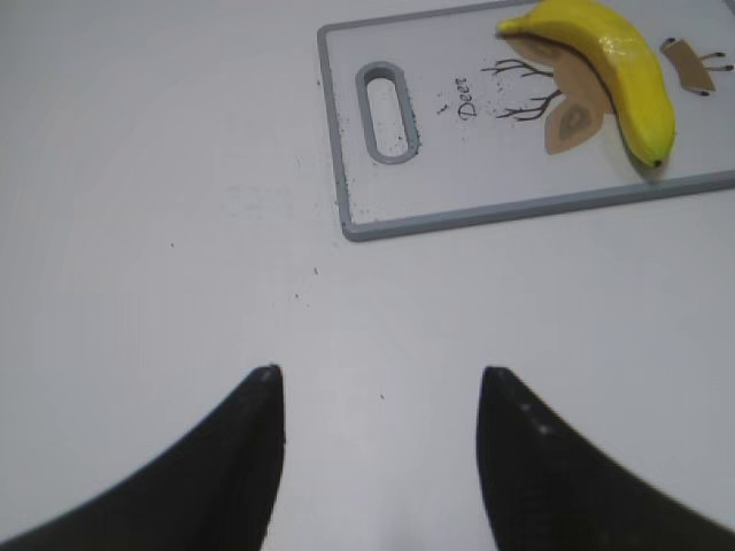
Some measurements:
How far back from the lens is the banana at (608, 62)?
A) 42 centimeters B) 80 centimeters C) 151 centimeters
A)
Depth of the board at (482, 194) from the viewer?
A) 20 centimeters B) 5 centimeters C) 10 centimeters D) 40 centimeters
D)
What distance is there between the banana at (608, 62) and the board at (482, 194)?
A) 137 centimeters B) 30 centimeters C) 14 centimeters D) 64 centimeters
C)
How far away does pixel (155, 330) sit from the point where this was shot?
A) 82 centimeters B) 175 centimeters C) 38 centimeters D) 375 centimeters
C)
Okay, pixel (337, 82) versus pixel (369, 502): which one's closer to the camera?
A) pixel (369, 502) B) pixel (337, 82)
A)
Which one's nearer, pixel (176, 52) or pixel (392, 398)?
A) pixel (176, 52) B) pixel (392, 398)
B)
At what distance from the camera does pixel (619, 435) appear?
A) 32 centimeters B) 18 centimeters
A)
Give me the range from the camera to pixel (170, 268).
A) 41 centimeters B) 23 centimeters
A)
